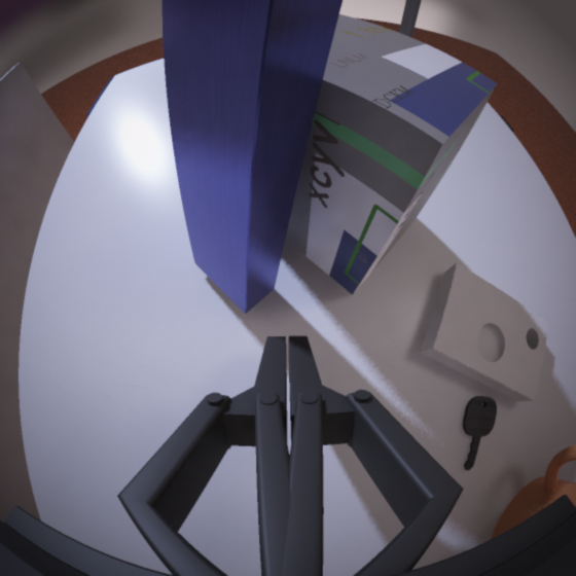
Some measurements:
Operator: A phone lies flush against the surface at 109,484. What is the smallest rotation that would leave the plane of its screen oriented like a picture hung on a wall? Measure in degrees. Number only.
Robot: 90
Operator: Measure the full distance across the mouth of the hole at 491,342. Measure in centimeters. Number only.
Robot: 2
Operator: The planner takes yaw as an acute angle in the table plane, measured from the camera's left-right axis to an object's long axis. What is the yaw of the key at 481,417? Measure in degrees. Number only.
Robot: 74
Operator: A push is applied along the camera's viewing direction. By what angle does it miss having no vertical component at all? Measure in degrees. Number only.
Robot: 71
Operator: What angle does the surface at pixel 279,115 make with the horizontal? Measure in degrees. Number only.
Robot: 90
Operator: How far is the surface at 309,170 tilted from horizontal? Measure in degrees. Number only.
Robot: 90
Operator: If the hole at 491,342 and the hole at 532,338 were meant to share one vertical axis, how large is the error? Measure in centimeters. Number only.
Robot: 4
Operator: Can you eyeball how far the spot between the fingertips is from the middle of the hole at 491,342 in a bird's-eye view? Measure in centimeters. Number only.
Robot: 12
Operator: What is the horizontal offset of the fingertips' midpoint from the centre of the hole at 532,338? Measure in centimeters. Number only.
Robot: 16
